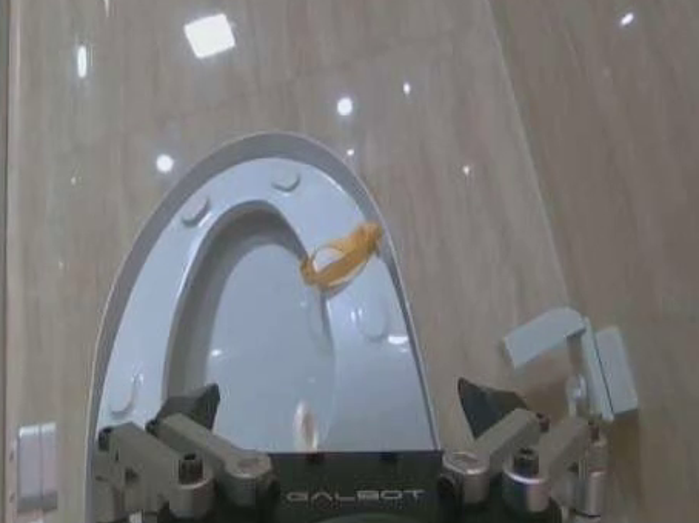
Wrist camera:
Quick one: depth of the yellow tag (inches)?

around 22.3 inches

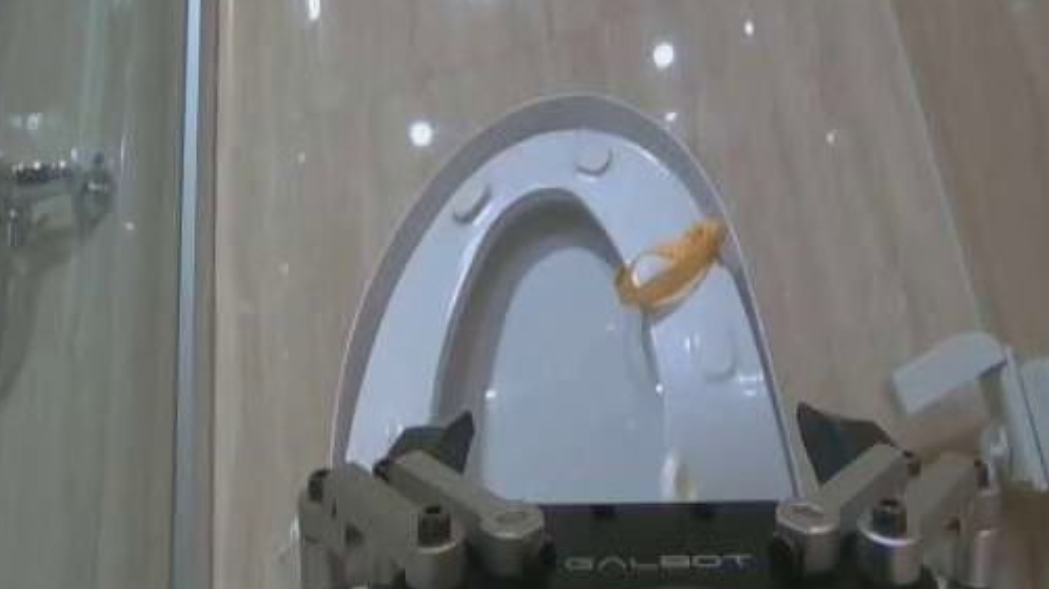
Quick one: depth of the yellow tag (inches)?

around 22.1 inches

